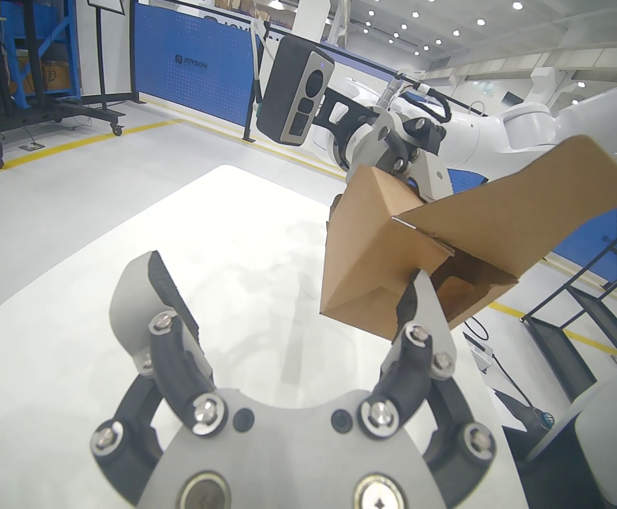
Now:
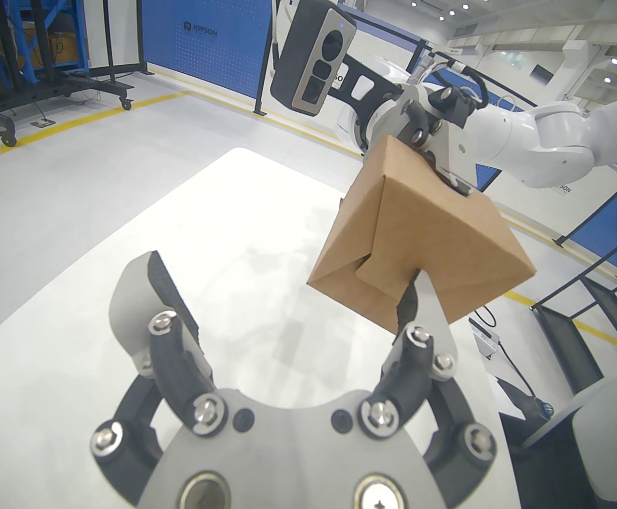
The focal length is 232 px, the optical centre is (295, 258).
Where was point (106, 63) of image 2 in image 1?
[98, 92]
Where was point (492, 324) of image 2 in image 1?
[485, 337]
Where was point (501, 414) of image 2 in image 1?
[504, 427]
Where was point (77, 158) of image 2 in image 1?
[64, 181]
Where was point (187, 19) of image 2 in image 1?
[178, 53]
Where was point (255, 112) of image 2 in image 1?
[244, 138]
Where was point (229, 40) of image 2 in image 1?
[218, 73]
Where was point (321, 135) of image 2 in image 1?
[308, 160]
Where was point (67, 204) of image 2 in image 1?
[51, 225]
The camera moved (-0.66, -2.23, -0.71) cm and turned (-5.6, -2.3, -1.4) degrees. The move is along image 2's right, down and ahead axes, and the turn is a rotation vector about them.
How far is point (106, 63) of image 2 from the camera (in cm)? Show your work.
Same point in image 1: (98, 92)
Lens distortion: too large to triangulate
Depth by eye ≈ 217.4 cm
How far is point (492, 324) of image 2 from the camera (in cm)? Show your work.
Same point in image 1: (485, 337)
Lens distortion: too large to triangulate
Depth by eye ≈ 140.2 cm
